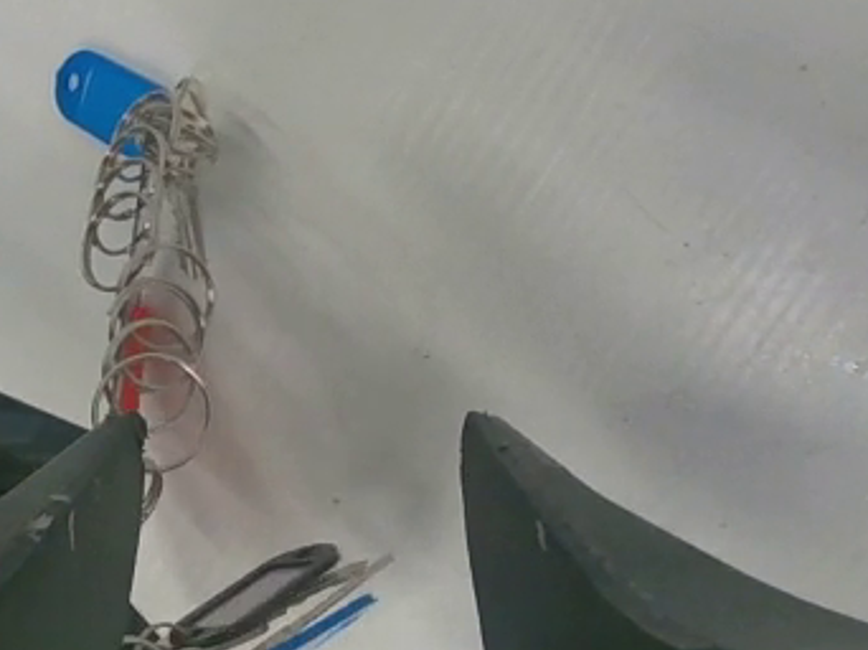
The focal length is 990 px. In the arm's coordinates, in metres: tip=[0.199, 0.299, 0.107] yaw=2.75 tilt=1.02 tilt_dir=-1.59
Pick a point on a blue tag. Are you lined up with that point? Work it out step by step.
Blue tag: at (100, 92)
Spot straight below the gripper: (512, 407)
Gap right in the image ~ -0.122 m
Gap up in the image ~ 0.089 m
Image right, in the arm's axes = (cos(yaw), sin(yaw)) = (cos(2.75), sin(2.75)) = (-0.924, 0.382)
Image up, in the arm's axes = (-sin(yaw), cos(yaw)) = (-0.382, -0.924)
Move = gap right * image right + gap up * image up = -0.122 * (-0.924, 0.382) + 0.089 * (-0.382, -0.924) = (0.079, -0.129) m
Goal = tip + move = (0.199, 0.299) + (0.079, -0.129) = (0.278, 0.170) m
Length of the move = sqrt(0.079**2 + (-0.129)**2) = 0.151 m
Lined up (within 0.02 m)? 0.151 >= 0.02, so no
